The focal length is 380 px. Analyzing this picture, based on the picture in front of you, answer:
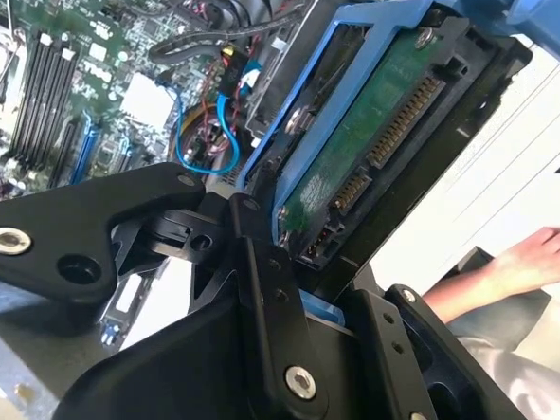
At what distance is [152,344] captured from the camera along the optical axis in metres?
0.066

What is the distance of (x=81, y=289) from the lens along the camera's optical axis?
0.212 ft

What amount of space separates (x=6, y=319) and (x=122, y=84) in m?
0.358

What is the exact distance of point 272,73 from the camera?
0.829ft

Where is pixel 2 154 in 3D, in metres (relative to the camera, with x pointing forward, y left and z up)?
(0.404, 0.304, 0.061)

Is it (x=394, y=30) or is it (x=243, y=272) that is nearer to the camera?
(x=243, y=272)

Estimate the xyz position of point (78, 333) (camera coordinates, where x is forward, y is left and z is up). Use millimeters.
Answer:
(67, 37, -22)

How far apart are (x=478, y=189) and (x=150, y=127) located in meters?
0.389

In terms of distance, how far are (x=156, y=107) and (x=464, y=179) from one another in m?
0.359

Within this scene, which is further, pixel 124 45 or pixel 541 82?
pixel 541 82

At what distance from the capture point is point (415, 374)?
0.275 feet

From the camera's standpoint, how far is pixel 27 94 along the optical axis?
374 millimetres

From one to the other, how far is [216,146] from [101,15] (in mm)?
157

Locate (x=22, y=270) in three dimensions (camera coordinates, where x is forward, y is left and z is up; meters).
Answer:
(0.062, 0.043, -0.010)

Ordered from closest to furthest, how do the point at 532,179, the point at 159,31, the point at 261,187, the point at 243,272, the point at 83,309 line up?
the point at 83,309 → the point at 243,272 → the point at 261,187 → the point at 159,31 → the point at 532,179

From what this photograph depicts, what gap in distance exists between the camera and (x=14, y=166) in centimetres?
39.8

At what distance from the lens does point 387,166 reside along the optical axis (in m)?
0.101

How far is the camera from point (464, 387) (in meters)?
0.094

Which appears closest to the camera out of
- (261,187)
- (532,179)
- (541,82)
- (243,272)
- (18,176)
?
(243,272)

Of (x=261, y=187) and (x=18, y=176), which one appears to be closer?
(x=261, y=187)

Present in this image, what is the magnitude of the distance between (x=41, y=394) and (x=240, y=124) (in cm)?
28.3

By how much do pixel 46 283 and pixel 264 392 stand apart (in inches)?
1.60

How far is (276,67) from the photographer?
25.4 cm
